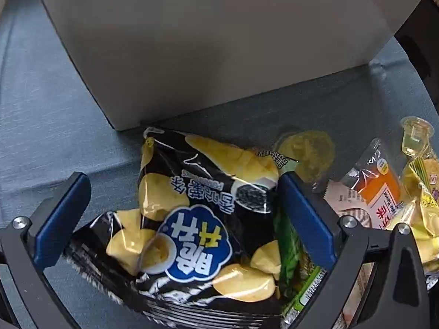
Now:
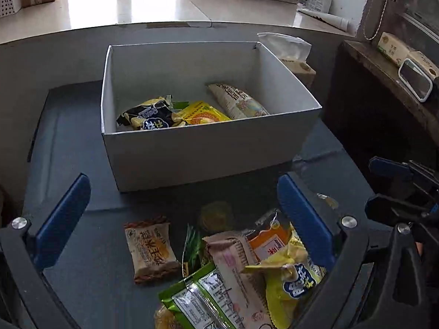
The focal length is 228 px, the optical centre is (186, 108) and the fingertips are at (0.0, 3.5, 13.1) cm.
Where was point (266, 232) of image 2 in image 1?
[375, 180]
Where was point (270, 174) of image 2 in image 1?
[345, 83]
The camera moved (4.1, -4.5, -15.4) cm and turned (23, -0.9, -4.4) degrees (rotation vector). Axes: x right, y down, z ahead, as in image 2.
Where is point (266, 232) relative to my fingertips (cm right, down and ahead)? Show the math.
In image 1: (375, 180)
Lens distortion: too large to triangulate
Depth ≈ 24.2 cm
Right of the camera ≈ 10.2 cm
Down from the camera ≈ 15.6 cm
From the fingertips = (right, down, depth) - fingertips = (10.2, 15.6, 24.2) - (0.0, 3.5, 13.1) = (10.2, 12.1, 11.1) cm
If I closed now, would that point be between the fingertips? no
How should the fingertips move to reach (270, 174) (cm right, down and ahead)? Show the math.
In image 1: (345, 83)
Lens distortion: too large to triangulate
Depth ≈ 33.4 cm
Right of the camera ≈ 13.4 cm
Down from the camera ≈ 10.5 cm
From the fingertips = (right, down, depth) - fingertips = (13.4, 10.5, 33.4) - (0.0, 3.5, 13.1) = (13.4, 7.0, 20.3) cm
If I closed now, would that point be between the fingertips? no
